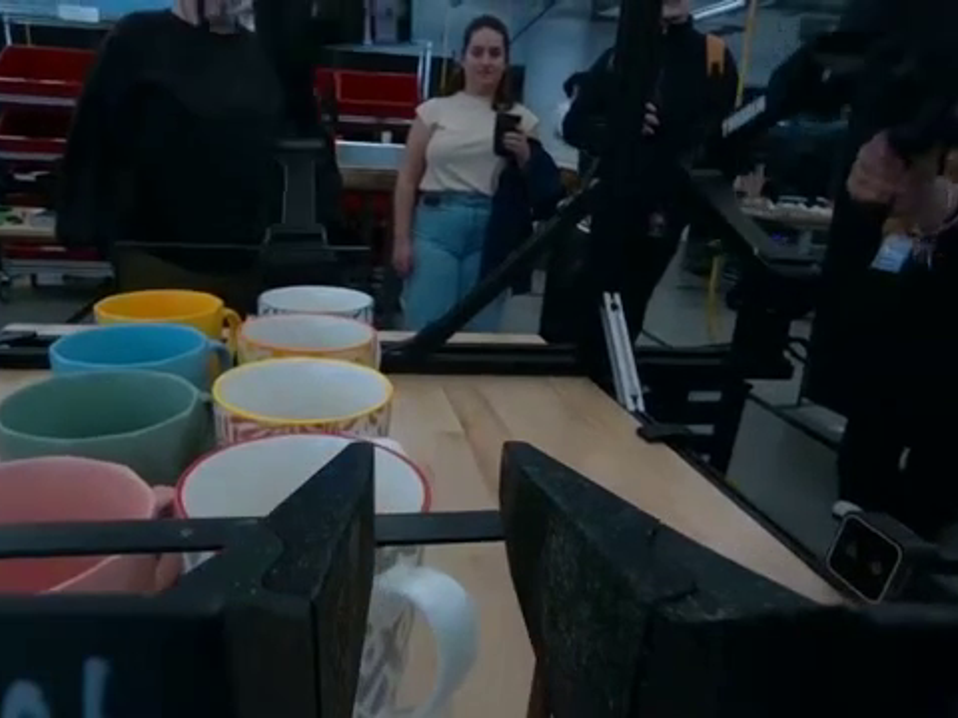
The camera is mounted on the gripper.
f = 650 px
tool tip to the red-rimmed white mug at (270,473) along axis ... 0.113m.
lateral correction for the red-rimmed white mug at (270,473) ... Left.
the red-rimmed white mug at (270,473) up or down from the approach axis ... Down.
